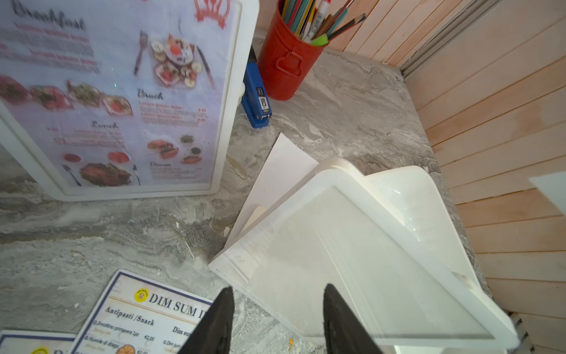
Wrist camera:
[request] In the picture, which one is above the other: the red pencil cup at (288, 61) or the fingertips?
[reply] the red pencil cup at (288, 61)
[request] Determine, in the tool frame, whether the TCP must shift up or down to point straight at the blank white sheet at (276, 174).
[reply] down
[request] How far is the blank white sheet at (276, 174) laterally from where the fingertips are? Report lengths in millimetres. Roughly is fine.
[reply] left by 3 millimeters
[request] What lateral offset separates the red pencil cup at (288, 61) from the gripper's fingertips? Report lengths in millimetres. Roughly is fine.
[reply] right by 16 millimeters
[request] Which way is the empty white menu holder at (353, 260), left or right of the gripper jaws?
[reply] right
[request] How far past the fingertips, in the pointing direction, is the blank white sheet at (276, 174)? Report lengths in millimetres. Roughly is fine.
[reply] approx. 233 millimeters
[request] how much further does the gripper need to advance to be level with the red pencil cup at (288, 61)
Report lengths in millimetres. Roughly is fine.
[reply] approx. 288 millimeters
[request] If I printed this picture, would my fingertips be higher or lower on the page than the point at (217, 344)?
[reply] higher
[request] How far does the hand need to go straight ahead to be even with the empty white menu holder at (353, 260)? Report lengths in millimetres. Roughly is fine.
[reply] approx. 35 millimeters
